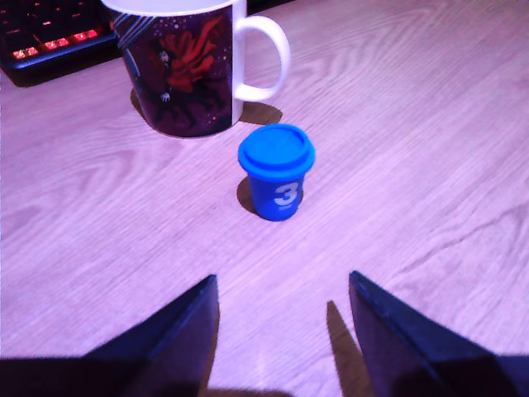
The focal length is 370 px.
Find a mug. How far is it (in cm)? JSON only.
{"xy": [185, 70], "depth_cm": 21.1}
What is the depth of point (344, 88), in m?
0.292
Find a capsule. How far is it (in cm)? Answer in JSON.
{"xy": [276, 170], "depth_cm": 16.8}
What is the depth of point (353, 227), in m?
0.193
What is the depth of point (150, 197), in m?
0.209
